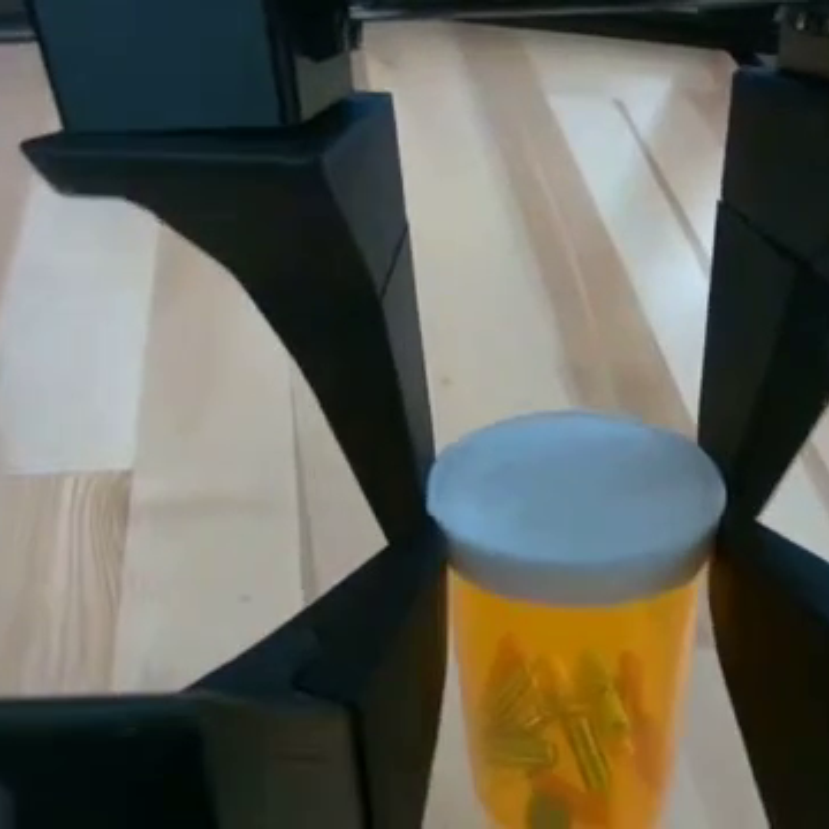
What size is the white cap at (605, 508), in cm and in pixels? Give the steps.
True size ≈ 4.1 cm
Opposite edges: (429, 508), (721, 508)
Size in pixels = 721 − 429 = 292 px
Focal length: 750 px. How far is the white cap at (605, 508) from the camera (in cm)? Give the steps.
Distance from the camera = focal length × true size ÷ size in pixels = 750 × 4.1 ÷ 292 = 10.5 cm
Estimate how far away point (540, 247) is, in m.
0.304
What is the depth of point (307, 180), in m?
0.073
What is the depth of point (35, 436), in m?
0.206
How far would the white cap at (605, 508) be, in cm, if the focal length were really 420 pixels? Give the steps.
Distance from the camera = focal length × true size ÷ size in pixels = 420 × 4.1 ÷ 292 = 5.9 cm
